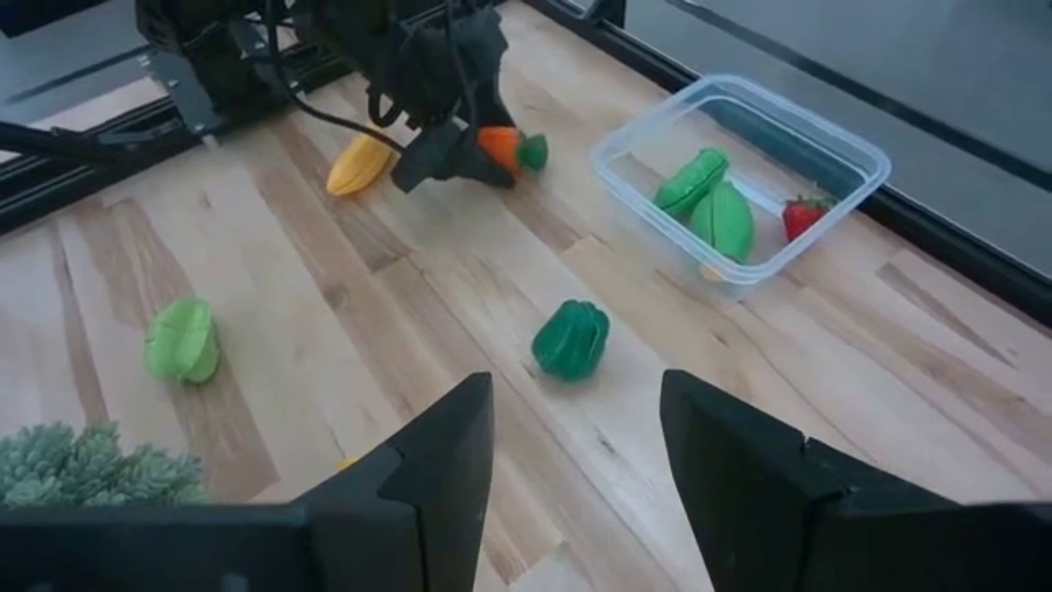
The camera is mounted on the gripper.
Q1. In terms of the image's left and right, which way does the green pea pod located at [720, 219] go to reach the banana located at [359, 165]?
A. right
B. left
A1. B

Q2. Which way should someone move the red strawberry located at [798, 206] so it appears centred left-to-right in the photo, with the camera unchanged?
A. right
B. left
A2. B

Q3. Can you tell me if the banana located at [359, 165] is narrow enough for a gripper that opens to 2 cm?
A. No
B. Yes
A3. A

